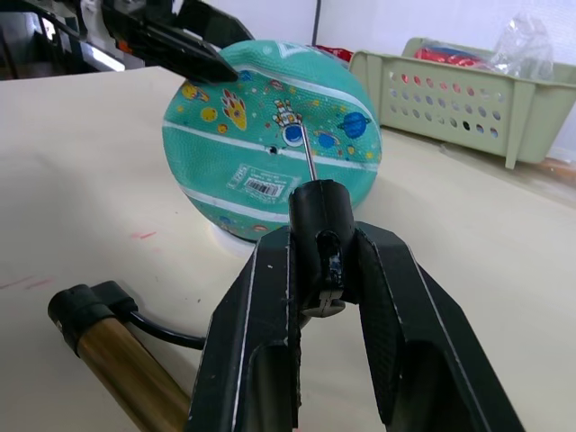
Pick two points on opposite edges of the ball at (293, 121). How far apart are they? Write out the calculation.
True size: about 16.0 cm
Opposite edges: (169, 165), (367, 96)
Size in pixels = sqrt((367 - 169)^2 + (165 - 96)^2) = 210 px
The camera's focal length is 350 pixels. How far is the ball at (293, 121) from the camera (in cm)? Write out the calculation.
Depth = focal length * true size / size in pixels = 350 * 16.0 / 210 = 26.7 cm
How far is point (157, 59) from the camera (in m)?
0.259
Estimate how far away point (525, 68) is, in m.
0.482
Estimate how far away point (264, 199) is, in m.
0.258
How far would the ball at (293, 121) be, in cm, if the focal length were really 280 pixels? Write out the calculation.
Depth = focal length * true size / size in pixels = 280 * 16.0 / 210 = 21.3 cm
